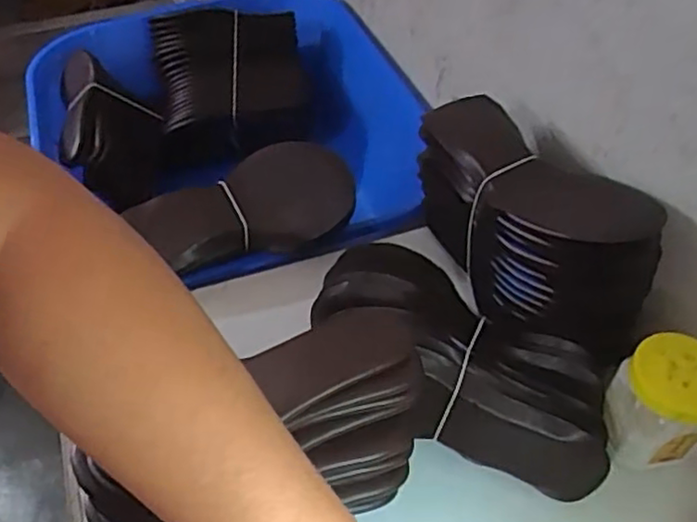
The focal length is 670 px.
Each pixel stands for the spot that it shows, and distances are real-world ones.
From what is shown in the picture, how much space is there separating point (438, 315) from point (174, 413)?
1.173ft

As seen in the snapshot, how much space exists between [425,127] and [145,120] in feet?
1.776

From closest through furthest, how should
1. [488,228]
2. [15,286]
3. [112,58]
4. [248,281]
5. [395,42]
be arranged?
[15,286] < [488,228] < [248,281] < [395,42] < [112,58]

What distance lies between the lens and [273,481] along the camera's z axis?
25.7cm

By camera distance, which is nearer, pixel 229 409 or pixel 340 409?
pixel 229 409

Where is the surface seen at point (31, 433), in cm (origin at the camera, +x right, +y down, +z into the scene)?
(-67.6, 36.8, 138.4)

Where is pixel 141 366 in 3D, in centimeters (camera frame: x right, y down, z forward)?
(-8.0, 4.0, 25.2)

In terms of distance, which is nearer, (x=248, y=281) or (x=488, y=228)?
(x=488, y=228)

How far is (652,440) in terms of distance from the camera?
0.548 meters

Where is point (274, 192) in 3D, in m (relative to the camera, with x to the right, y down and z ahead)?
(-0.078, -0.072, 0.699)

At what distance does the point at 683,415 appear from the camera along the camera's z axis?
1.679ft

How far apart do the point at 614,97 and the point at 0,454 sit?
4.443 ft

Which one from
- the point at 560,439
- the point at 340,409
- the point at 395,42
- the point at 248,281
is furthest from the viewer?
the point at 395,42

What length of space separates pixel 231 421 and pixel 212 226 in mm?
450

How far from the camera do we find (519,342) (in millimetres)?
580

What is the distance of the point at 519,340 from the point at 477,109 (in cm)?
23.7

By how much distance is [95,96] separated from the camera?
39.48 inches

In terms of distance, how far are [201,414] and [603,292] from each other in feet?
1.385

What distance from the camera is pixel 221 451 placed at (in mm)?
254

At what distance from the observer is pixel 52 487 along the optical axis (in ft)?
4.327

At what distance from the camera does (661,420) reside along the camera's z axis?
53.2cm

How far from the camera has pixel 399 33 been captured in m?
0.962

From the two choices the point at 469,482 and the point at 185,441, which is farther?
the point at 469,482
